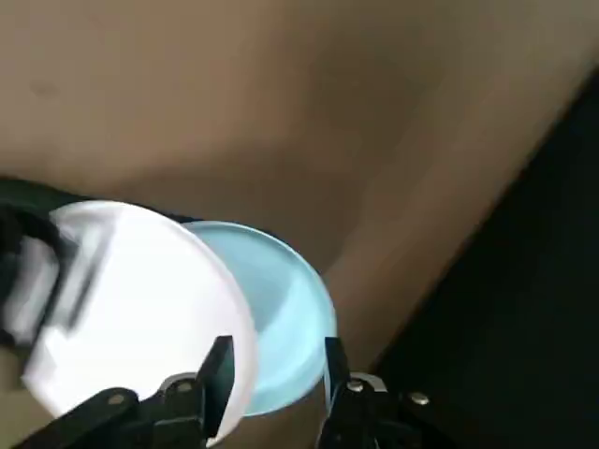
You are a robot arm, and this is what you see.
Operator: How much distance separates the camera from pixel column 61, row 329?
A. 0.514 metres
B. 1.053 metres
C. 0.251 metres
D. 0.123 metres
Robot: C. 0.251 metres
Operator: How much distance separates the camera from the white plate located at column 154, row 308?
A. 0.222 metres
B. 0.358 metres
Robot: A. 0.222 metres
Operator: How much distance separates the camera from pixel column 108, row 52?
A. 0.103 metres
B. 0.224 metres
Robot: B. 0.224 metres
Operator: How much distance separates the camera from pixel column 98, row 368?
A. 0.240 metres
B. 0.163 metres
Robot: A. 0.240 metres
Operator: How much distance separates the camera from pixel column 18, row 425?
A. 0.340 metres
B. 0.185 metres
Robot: A. 0.340 metres
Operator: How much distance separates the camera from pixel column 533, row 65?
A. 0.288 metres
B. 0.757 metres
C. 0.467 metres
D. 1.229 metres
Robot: C. 0.467 metres
